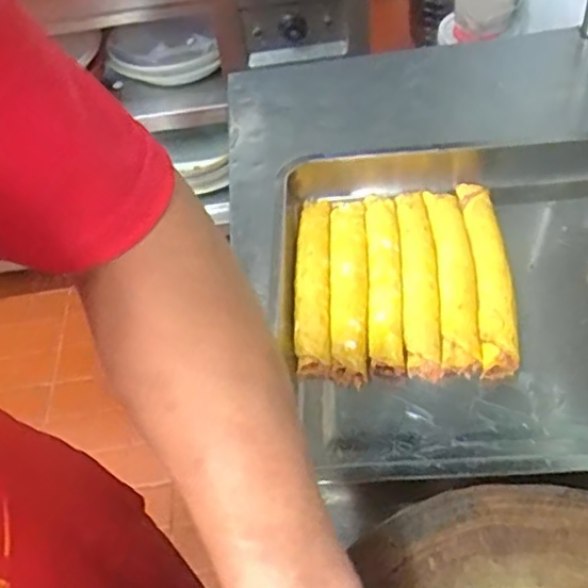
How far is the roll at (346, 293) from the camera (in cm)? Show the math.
Endpoints: (349, 201), (348, 383)
Physical size ≈ 18.3 cm
Size in pixels = √((349 − 348)² + (383 − 201)²) = 182 px
Focal length ≈ 670 px
Distance from the camera = focal length × physical size ÷ size in pixels = 670 × 18.3 ÷ 182 = 67.4 cm
